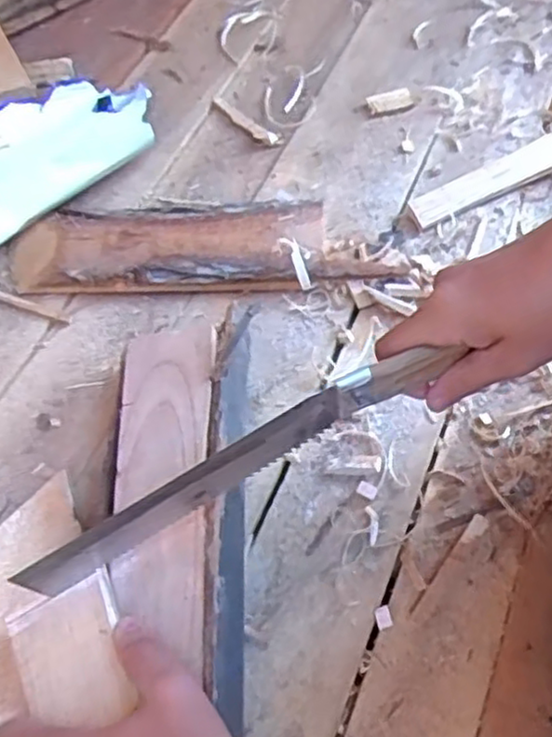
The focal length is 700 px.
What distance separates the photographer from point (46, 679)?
0.361 m

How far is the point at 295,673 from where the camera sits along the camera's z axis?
0.402 m

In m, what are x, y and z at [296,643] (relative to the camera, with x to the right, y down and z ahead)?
(0.013, 0.164, 0.412)

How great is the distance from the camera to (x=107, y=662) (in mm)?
352

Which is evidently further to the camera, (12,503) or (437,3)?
(437,3)

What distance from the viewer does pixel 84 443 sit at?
1.637 feet

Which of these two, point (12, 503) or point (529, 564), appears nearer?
point (529, 564)

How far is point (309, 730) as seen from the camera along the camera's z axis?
0.384 meters

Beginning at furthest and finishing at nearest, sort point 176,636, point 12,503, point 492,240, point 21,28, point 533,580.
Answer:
point 21,28
point 492,240
point 12,503
point 533,580
point 176,636

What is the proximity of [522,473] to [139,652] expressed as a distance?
0.880 ft

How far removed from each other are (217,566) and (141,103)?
436 millimetres

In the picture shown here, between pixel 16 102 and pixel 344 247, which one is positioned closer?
pixel 344 247

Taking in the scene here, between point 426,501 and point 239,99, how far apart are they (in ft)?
1.429

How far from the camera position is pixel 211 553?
1.234 ft

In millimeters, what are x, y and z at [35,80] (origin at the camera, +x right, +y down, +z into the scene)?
(-221, -266, 695)

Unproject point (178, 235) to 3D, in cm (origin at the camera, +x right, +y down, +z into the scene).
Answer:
(-7.5, -10.3, 56.9)

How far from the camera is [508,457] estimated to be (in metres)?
0.466

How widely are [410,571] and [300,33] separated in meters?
0.567

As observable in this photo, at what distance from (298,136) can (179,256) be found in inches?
7.15

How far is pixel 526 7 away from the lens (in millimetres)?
733

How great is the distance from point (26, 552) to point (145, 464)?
3.80 inches

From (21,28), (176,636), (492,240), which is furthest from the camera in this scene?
(21,28)

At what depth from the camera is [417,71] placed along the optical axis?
0.693 metres
